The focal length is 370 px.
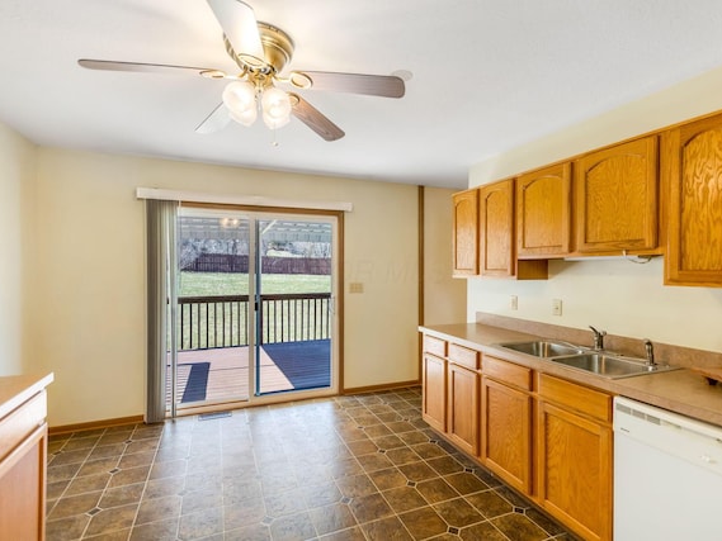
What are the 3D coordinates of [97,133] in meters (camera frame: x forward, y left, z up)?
(2.79, 1.98, 1.03)

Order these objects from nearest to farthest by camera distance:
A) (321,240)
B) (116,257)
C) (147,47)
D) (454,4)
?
1. (454,4)
2. (147,47)
3. (116,257)
4. (321,240)

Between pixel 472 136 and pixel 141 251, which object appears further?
pixel 141 251

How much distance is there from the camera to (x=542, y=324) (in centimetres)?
280

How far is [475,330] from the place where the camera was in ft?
10.1

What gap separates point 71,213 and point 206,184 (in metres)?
1.12

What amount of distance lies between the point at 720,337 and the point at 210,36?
2775 millimetres

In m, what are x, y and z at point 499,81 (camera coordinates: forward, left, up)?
(1.97, -0.74, 1.01)

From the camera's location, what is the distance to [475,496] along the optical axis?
232 centimetres

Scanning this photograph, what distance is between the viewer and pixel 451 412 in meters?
2.84

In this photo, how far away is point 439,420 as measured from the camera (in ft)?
9.78

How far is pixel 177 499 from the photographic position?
90.2 inches

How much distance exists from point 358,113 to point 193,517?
2624 millimetres

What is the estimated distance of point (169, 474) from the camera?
8.43ft

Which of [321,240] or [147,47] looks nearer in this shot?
[147,47]

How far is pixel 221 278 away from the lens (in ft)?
12.5

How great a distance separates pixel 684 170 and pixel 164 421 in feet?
13.7

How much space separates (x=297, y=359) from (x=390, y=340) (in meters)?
1.34

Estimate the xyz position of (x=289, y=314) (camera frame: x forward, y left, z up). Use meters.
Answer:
(4.48, 0.86, -0.54)

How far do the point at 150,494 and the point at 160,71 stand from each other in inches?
95.6

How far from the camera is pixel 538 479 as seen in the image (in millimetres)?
2077

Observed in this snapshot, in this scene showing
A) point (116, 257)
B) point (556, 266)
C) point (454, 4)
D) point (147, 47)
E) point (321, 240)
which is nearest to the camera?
point (454, 4)

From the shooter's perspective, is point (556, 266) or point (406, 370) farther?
point (406, 370)
